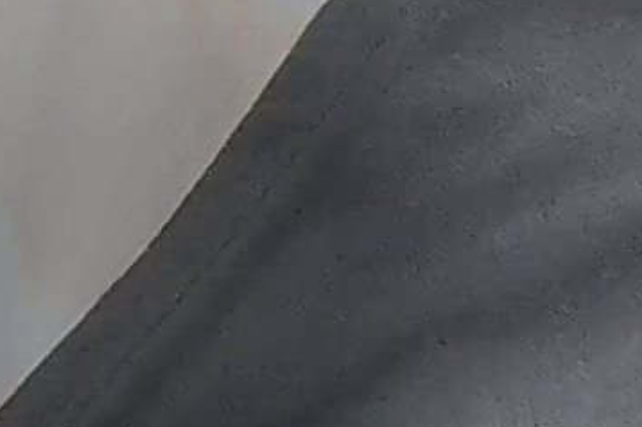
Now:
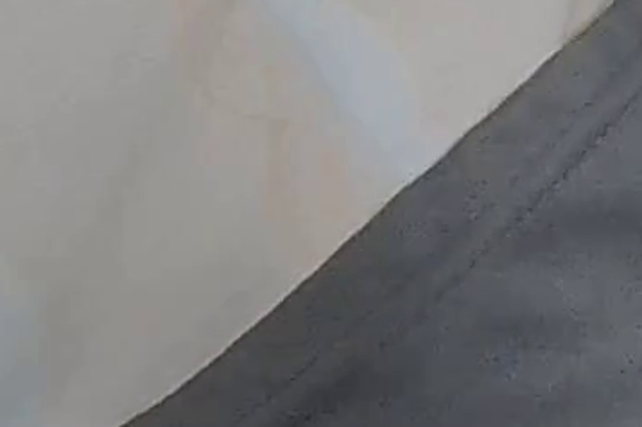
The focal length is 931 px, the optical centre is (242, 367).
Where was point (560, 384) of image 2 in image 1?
[507, 165]
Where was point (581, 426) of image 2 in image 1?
[535, 200]
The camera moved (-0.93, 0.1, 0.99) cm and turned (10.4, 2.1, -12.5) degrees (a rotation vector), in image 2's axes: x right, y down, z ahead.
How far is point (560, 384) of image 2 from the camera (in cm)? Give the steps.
Same point in image 1: (507, 165)
Lens distortion: too large to triangulate
Depth by eye ≈ 14.9 cm
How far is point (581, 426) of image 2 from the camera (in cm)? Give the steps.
Same point in image 1: (535, 200)
Lens distortion: too large to triangulate
Depth by eye ≈ 14.8 cm
